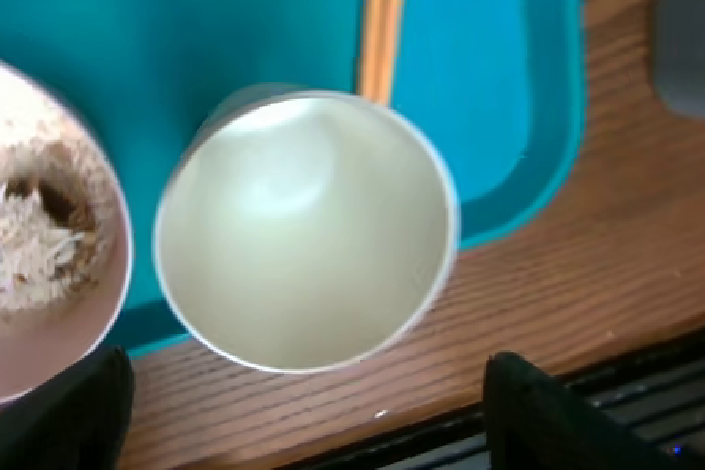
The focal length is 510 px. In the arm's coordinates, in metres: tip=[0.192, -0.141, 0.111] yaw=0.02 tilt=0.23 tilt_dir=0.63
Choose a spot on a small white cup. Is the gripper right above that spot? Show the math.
Small white cup: pixel (283, 150)
Where the gripper would land: (252, 178)
Error right in the picture ≈ 0.009 m
Error up in the picture ≈ 0.017 m
Picture right, in the arm's axes = (cos(yaw), sin(yaw)) = (cos(0.02), sin(0.02)) = (1.000, 0.020)
Picture up, in the arm's axes = (-sin(yaw), cos(yaw)) = (-0.020, 1.000)
Move = error right * picture right + error up * picture up = 0.009 * (1.000, 0.020) + 0.017 * (-0.020, 1.000) = (0.009, 0.017) m
Goal = tip + move = (0.192, -0.141) + (0.009, 0.017) = (0.201, -0.124) m
Length of the move = sqrt(0.009^2 + 0.017^2) = 0.019 m
Lined up (within 0.02 m)? 0.019 < 0.02, so yes
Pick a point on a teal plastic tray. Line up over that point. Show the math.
Teal plastic tray: pixel (156, 7)
Where the gripper would land: (252, 178)
Error right in the picture ≈ -0.032 m
Error up in the picture ≈ 0.066 m
Picture right, in the arm's axes = (cos(yaw), sin(yaw)) = (cos(0.02), sin(0.02)) = (1.000, 0.020)
Picture up, in the arm's axes = (-sin(yaw), cos(yaw)) = (-0.020, 1.000)
Move = error right * picture right + error up * picture up = -0.032 * (1.000, 0.020) + 0.066 * (-0.020, 1.000) = (-0.033, 0.065) m
Goal = tip + move = (0.192, -0.141) + (-0.033, 0.065) = (0.159, -0.076) m
Length of the move = sqrt((-0.033)^2 + 0.065^2) = 0.073 m
Lined up already (within 0.02 m)? 0.073 >= 0.02, so no
